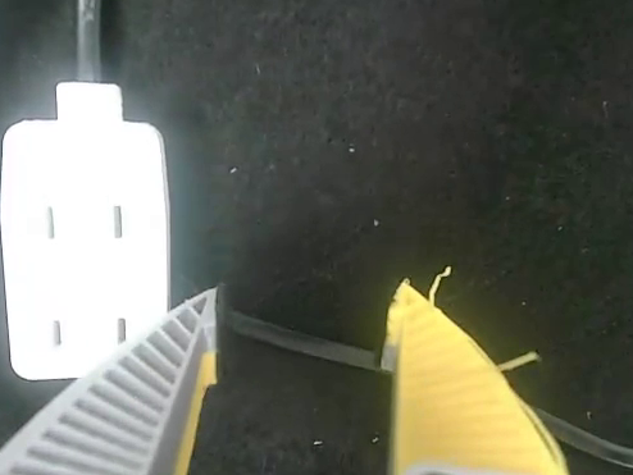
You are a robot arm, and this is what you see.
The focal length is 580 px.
Estimate depth: the white outlet socket at x=83, y=236. Reply in plain English.
That's 0.117 m.
Measure how far the surface at x=101, y=10 and the white outlet socket at x=83, y=236 are from each other. Reply in plain English.
My estimate is 0.049 m.
Estimate the distance that separates the surface at x=609, y=350 and the surface at x=48, y=300. Reply in plain English.
It's about 0.141 m.
Range to the surface at x=204, y=418? Reply in plain English.
0.144 m from the camera.
